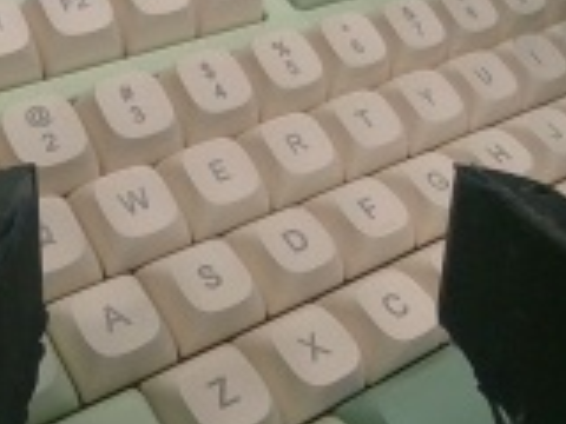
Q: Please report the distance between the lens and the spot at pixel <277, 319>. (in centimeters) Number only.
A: 13.5
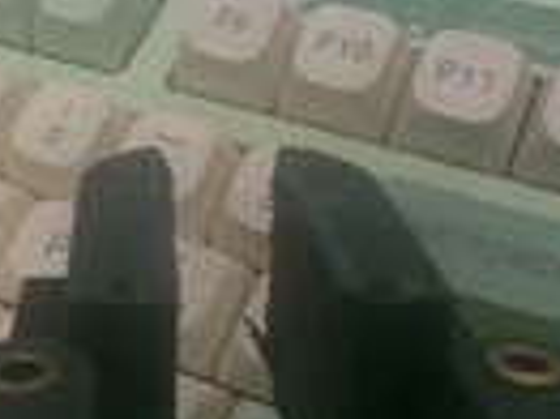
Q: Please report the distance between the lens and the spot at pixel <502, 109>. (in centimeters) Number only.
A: 13.9
